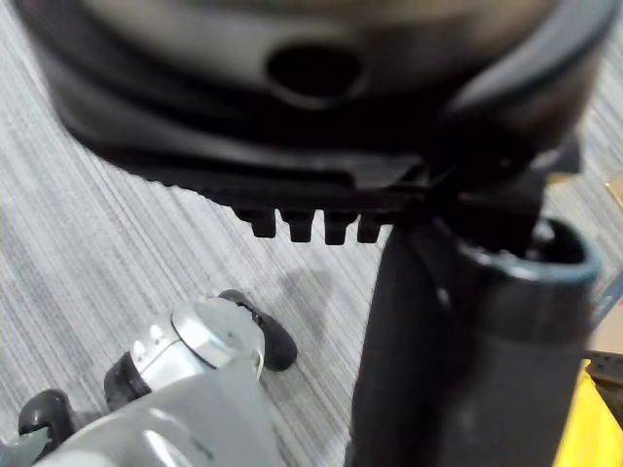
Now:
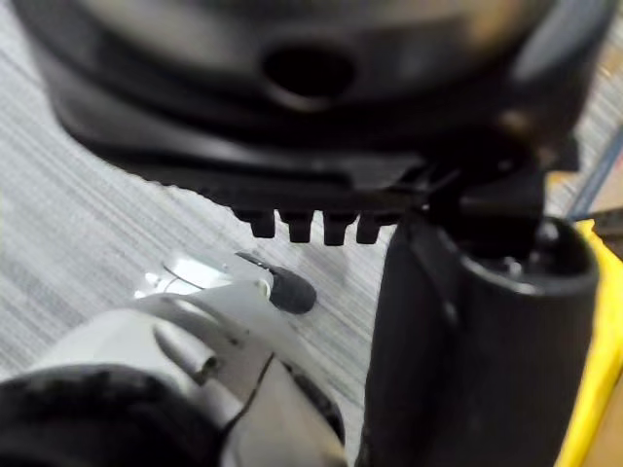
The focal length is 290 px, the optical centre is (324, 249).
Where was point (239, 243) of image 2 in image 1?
[238, 280]
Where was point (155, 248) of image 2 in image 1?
[155, 264]
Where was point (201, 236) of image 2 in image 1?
[203, 265]
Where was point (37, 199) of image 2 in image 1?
[61, 186]
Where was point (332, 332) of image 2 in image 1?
[300, 396]
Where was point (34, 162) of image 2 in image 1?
[71, 152]
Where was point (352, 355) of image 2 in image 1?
[314, 427]
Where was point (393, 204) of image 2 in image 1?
on the gripper
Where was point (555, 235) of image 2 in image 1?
on the gripper
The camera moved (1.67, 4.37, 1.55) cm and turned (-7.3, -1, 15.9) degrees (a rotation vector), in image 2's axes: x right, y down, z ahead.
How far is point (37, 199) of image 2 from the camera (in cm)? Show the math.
In image 1: (61, 186)
Lens distortion: small
With the camera's turn undone = (61, 186) rotated by (7.3, 1, -15.9) degrees = (53, 223)
Shift in y = 223 - 199 = 24 px
Pixels from centre = 223 - 249 = -26 px
Depth = (focal length * move down - pixels from centre * move ahead) / shift = (290 * 4.37 - (-26) * 1.55) / 24 = (1267.3 - (-40.3)) / 24 = 1307.6 / 24 = 54.5 cm
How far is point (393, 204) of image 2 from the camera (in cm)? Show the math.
In image 1: it moves with the camera, so can't triangulate
Estimated depth: about 6.2 cm
